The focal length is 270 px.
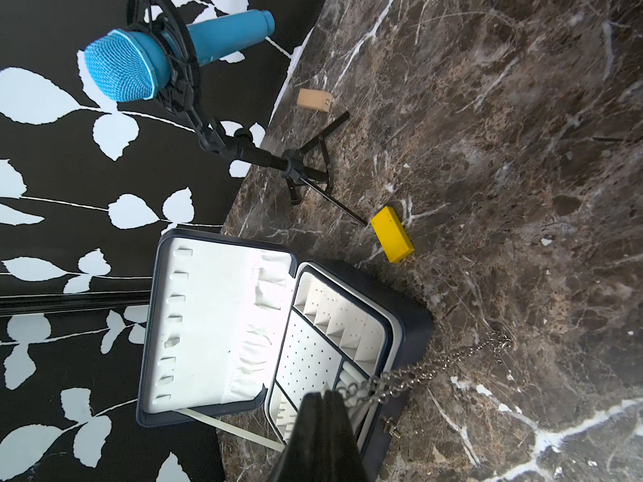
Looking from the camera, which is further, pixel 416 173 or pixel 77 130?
pixel 77 130

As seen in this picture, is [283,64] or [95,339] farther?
[95,339]

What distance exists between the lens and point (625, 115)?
20.1 centimetres

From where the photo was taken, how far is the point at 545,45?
0.783ft

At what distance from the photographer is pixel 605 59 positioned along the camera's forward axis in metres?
0.212

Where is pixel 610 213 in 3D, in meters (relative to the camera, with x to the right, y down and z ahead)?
(0.214, -0.019, 0.203)

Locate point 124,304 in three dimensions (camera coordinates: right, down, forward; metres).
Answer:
(-0.573, 0.173, 0.772)

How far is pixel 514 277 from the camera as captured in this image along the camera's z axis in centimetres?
24.2

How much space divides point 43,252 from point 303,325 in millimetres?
639

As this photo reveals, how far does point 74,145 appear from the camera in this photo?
1.550 feet

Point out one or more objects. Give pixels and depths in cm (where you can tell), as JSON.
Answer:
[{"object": "jewelry chain", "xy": [437, 367]}, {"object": "yellow block", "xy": [392, 235], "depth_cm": 32.0}, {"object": "small wooden tag", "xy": [314, 99], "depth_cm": 44.5}]

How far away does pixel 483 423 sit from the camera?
251 mm

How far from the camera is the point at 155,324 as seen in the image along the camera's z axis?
30.5cm

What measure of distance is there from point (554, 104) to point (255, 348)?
0.402 metres

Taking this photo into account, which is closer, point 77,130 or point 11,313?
point 77,130

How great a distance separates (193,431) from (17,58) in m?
0.761

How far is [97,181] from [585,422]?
76.1cm

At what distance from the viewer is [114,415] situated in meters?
0.618
